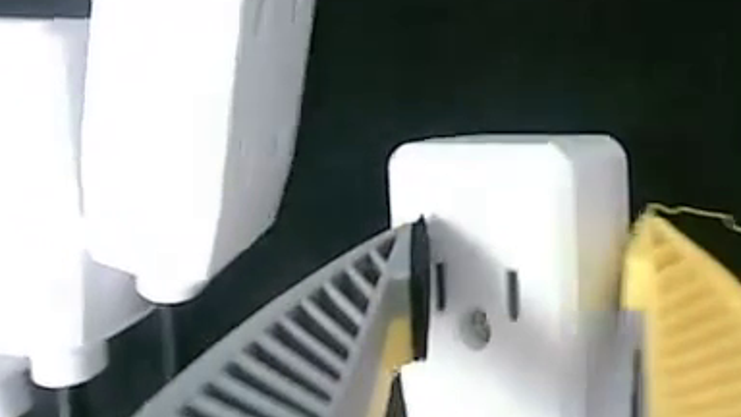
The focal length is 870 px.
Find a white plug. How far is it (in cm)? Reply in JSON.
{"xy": [201, 0], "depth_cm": 11.2}
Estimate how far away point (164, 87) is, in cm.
11.4
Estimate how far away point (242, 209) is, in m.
0.126
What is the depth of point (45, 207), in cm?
12.0
